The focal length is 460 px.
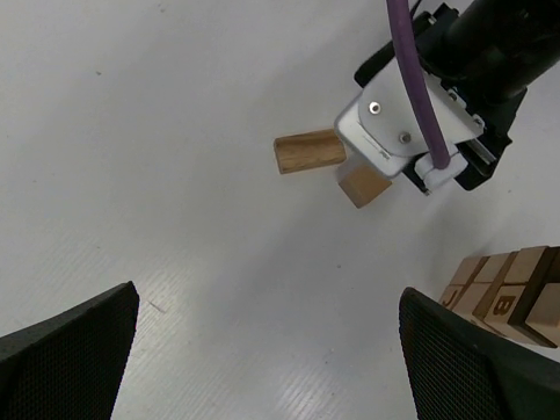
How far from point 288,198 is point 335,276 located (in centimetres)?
8.1

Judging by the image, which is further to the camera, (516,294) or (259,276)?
(259,276)

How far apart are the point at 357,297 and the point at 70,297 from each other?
0.24m

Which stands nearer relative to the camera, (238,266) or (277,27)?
(238,266)

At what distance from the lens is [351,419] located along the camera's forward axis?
383 mm

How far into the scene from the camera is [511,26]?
0.760ft

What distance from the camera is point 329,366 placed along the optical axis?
0.39 m

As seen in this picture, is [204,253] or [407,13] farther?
[204,253]

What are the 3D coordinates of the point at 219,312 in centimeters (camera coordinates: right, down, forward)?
(-5.2, 8.8, 38.5)

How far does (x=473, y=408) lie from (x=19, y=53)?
1.467 feet

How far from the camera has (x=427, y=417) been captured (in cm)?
11.4

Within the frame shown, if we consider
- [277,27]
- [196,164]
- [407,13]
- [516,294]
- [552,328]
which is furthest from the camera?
[277,27]

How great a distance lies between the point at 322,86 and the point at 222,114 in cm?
9.8

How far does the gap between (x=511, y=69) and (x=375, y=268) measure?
21.1cm

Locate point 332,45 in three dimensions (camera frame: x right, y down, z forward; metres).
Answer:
(0.049, -0.154, 0.437)

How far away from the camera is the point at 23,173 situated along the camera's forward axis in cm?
38.5

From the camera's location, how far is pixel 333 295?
0.40 m

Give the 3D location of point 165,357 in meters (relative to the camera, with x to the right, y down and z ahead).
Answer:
(-0.096, 0.124, 0.374)

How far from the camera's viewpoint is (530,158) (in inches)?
17.48

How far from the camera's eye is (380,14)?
1.472ft

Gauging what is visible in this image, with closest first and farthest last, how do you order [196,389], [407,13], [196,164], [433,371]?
[433,371], [407,13], [196,389], [196,164]

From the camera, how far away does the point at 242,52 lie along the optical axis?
16.73 inches

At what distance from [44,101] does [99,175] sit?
0.08 metres
